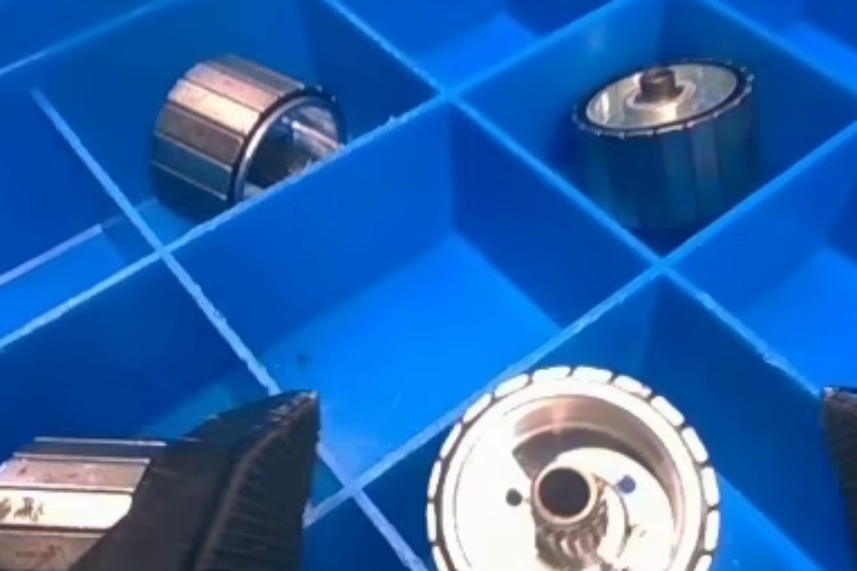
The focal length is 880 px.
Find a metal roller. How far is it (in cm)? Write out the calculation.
Position in the image: (573, 495)
Opposite edges: (426, 513), (719, 513)
Size in the image = 719 − 426 = 293 px
Actual size ≈ 4.1 cm
Depth = focal length × actual size ÷ size in the image = 880 × 4.1 ÷ 293 = 12.3 cm
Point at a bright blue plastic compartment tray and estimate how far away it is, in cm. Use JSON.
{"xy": [1, 289], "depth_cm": 17.5}
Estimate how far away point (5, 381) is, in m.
0.132
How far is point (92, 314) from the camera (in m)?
0.135
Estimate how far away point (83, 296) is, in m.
0.133
